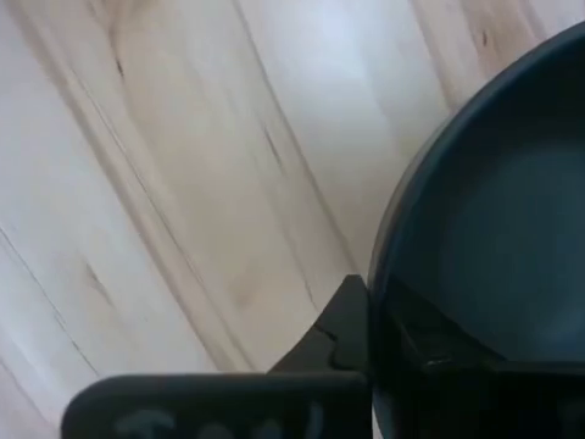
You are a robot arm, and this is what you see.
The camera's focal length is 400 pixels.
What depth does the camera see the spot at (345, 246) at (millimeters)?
160 mm
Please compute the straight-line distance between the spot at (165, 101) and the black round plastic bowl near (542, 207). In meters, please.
0.139 m
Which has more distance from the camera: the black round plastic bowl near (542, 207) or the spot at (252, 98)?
the spot at (252, 98)
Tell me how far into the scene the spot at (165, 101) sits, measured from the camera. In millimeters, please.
151 mm
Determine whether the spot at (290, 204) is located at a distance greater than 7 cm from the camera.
yes
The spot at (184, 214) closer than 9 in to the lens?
yes
